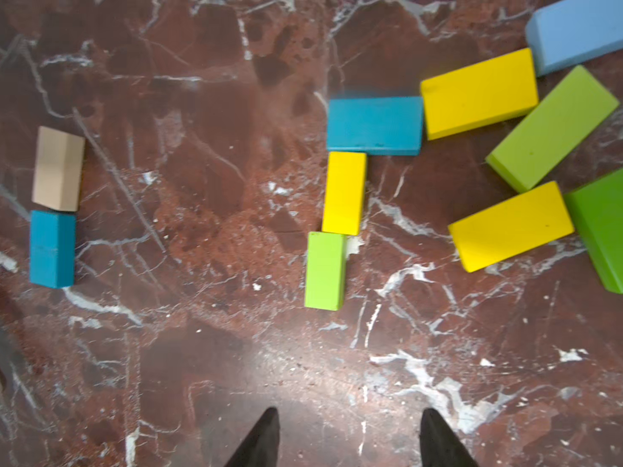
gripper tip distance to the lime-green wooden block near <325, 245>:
117 mm
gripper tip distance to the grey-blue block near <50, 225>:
300 mm
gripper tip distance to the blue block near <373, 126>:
154 mm
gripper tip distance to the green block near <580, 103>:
191 mm
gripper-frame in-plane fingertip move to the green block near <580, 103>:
126 mm to the right / 88 mm up
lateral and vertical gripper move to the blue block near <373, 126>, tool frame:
14 mm to the right / 75 mm up
